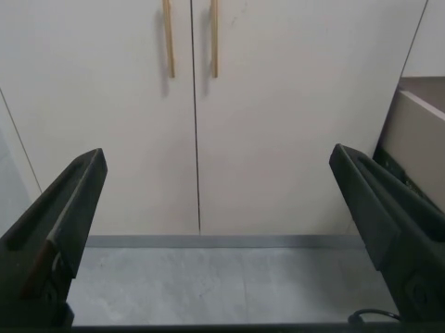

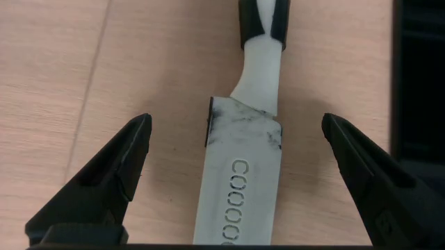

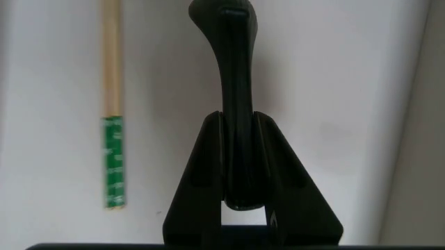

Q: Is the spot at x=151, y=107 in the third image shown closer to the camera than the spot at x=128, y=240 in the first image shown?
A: yes
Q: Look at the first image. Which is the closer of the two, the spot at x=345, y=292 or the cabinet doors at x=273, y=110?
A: the cabinet doors at x=273, y=110
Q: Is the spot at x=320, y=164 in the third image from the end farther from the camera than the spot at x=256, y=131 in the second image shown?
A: yes
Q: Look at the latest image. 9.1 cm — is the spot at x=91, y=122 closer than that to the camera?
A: no
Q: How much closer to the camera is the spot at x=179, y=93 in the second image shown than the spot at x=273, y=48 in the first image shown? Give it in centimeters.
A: 39.9 cm
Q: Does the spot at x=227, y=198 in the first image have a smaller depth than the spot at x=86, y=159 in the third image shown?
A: no
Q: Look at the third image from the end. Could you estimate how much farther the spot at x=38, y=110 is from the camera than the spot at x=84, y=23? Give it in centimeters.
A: 7.8 cm
